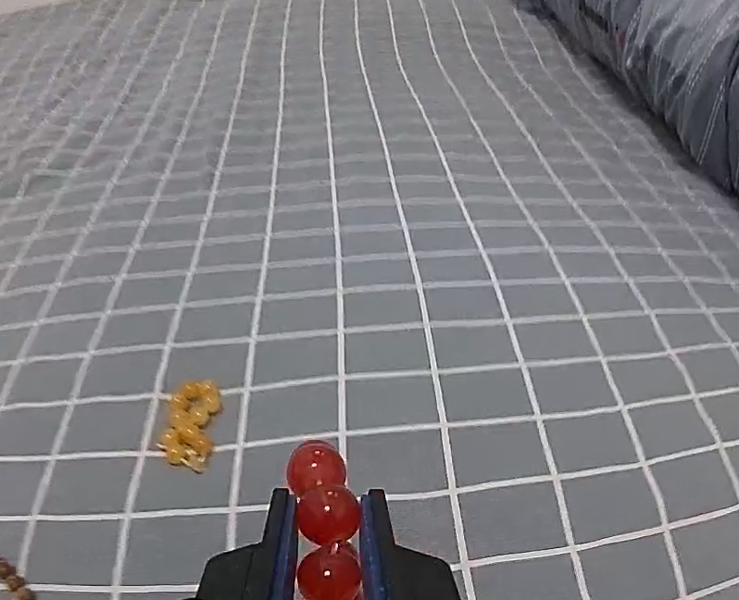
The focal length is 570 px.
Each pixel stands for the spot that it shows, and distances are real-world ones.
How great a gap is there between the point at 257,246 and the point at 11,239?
221mm

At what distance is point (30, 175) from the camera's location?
0.49 metres

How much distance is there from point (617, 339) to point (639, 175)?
262 millimetres

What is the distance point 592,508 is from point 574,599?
4.6 centimetres

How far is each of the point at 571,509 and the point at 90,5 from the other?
3.458 feet

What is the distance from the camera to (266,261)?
1.252ft

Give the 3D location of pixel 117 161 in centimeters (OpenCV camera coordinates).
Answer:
(-24.1, -14.0, 50.5)

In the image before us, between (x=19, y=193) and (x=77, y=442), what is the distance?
0.33 metres

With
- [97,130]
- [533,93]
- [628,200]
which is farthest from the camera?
[533,93]

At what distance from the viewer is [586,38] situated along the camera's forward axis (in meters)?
0.69

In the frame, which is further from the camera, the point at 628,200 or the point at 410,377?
the point at 628,200

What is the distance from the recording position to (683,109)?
0.51 meters

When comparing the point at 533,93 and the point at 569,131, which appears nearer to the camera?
the point at 569,131

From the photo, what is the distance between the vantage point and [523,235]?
0.41 m

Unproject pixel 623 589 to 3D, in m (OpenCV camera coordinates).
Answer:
(0.113, 0.121, 0.207)

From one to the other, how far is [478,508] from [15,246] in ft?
1.31

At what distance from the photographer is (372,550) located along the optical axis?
9.5 cm

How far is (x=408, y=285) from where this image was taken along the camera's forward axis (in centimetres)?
36.2

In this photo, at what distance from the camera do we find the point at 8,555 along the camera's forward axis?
0.21 meters

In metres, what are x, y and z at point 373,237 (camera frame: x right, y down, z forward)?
(0.003, -0.045, 0.406)

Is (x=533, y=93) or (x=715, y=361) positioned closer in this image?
(x=715, y=361)

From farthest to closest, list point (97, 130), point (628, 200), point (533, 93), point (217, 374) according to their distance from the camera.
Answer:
point (533, 93) → point (97, 130) → point (628, 200) → point (217, 374)

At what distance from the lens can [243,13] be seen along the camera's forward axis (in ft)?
2.56
